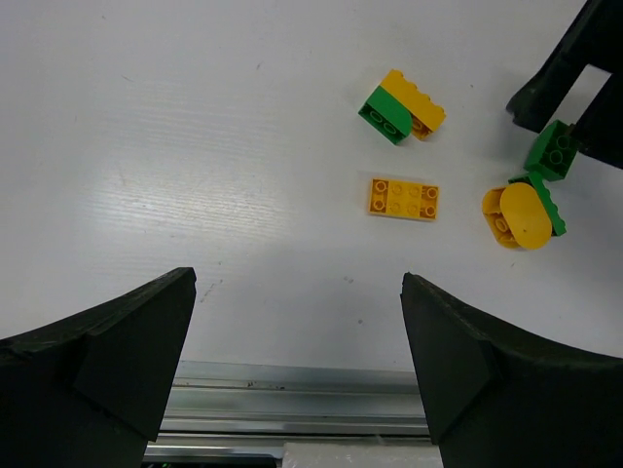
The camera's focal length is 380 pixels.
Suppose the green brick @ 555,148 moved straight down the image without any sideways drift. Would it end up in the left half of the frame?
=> no
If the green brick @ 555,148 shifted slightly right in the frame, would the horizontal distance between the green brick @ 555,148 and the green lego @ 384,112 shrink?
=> no
